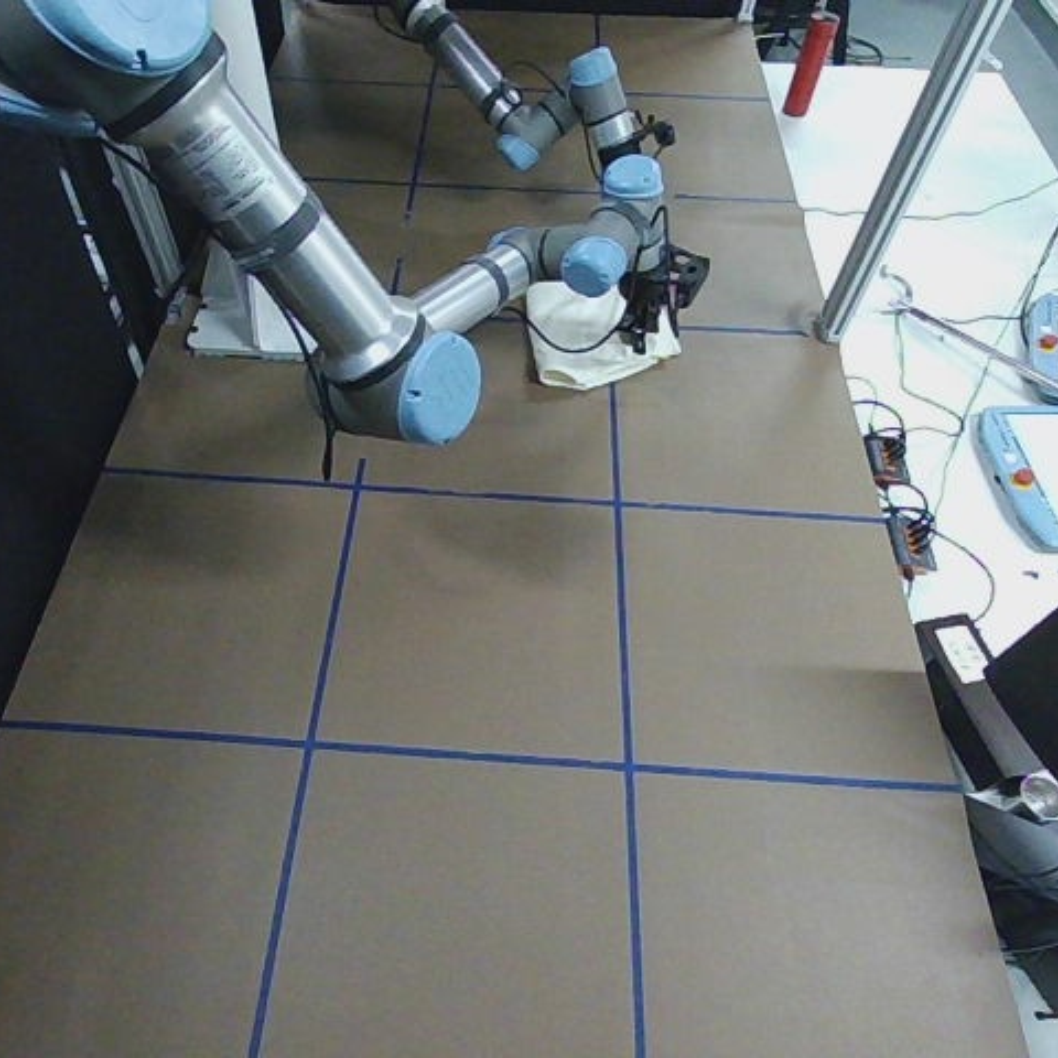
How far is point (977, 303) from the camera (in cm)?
165.4
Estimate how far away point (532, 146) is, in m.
1.506
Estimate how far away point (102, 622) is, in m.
1.117
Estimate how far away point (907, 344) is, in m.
1.581
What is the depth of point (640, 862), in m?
0.939
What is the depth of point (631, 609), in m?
1.132
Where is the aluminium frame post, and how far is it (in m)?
(973, 38), 1.019 m
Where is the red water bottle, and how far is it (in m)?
(812, 60), 1.950 m
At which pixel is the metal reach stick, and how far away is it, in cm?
(1015, 360), 153.0 cm
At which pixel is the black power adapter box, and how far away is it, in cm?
(988, 746), 106.7 cm
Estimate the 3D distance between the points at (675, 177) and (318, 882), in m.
1.512
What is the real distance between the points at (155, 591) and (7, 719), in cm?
23.8
